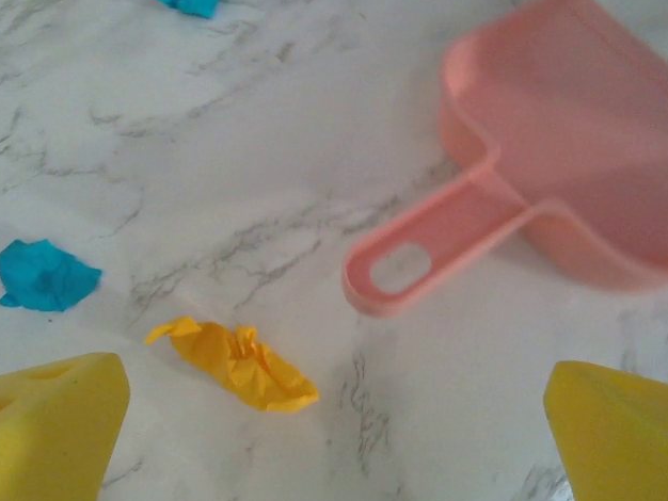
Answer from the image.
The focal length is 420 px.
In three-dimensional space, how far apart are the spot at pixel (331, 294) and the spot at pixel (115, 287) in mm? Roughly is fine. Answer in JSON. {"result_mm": 96}
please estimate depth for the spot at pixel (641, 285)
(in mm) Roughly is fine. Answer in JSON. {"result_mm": 166}
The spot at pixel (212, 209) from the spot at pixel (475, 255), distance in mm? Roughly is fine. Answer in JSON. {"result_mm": 118}
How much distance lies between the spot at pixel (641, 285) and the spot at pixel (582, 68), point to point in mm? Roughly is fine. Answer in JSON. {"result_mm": 113}
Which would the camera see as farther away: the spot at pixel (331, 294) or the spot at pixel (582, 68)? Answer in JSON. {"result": "spot at pixel (582, 68)"}
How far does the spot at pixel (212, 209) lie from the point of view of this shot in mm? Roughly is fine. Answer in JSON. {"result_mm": 193}
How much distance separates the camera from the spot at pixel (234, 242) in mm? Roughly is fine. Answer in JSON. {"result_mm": 187}
